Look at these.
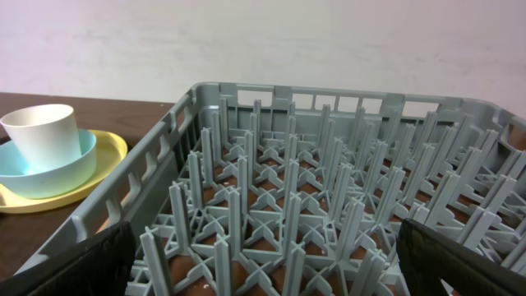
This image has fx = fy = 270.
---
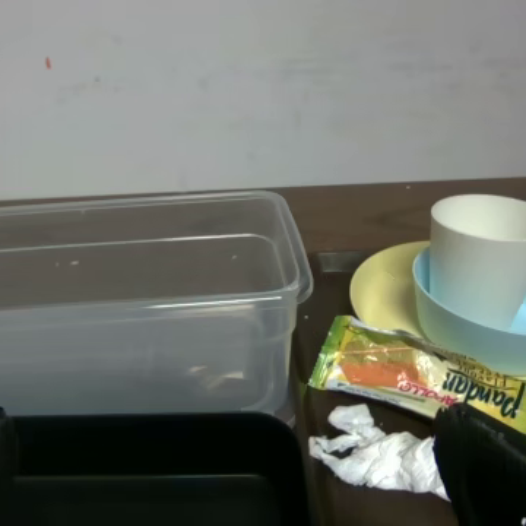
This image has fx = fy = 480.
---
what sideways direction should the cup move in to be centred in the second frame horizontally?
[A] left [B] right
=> A
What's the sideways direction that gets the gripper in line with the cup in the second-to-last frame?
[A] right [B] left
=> B
